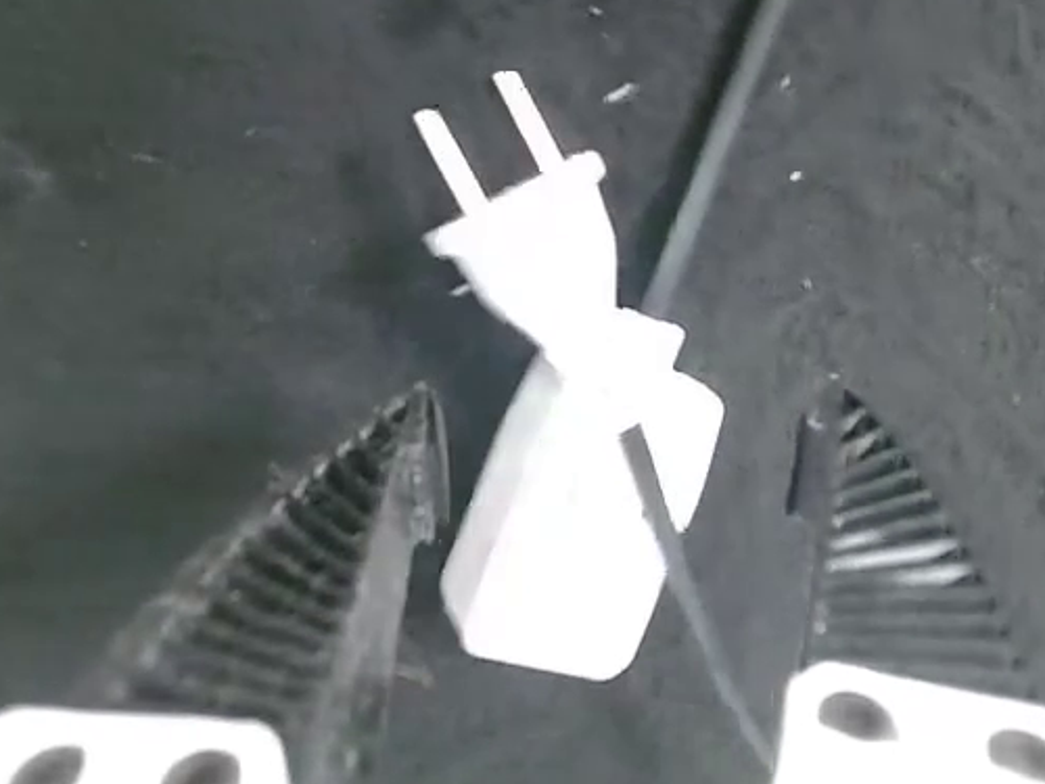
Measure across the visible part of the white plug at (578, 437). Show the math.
Real size ~ 8.4 cm
Endpoints: (562, 158), (592, 678)
Size in the image = sqrt((592 - 562)**2 + (678 - 158)**2) = 521 px
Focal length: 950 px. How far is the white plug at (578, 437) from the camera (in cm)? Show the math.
Distance = focal length * real size / size in the image = 950 * 8.4 / 521 = 15.3 cm
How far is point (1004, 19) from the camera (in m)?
0.165
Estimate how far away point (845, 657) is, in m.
0.084
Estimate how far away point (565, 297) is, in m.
0.138
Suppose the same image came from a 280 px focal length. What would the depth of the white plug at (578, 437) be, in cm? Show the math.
Distance = focal length * real size / size in the image = 280 * 8.4 / 521 = 4.5 cm
